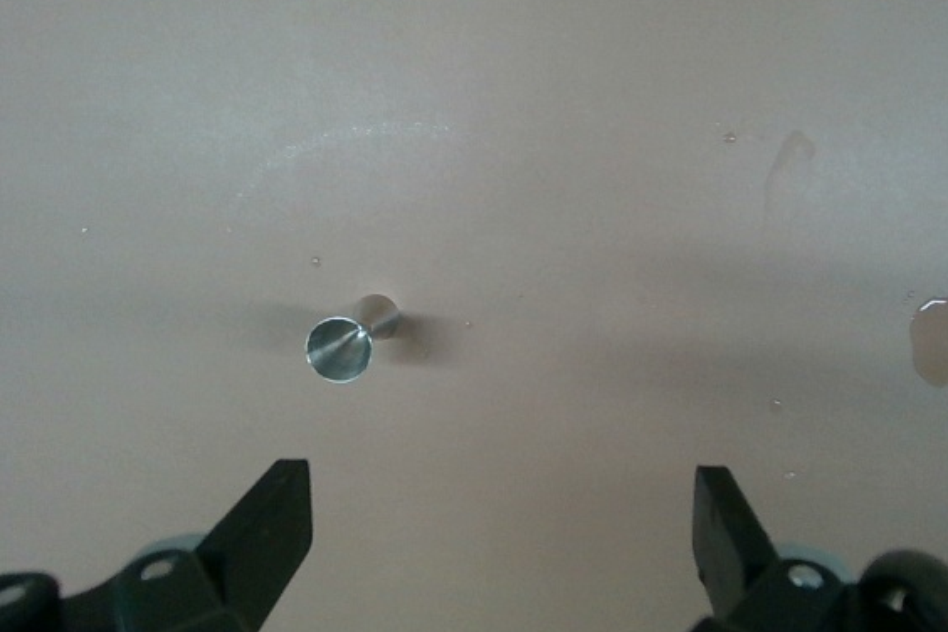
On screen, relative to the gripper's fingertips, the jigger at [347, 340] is higher.
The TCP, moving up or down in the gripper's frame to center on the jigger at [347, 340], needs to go 3.0 centimetres down.
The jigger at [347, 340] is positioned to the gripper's left.
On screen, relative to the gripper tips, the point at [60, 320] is higher.
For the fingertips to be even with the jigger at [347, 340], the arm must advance 30.8 centimetres.
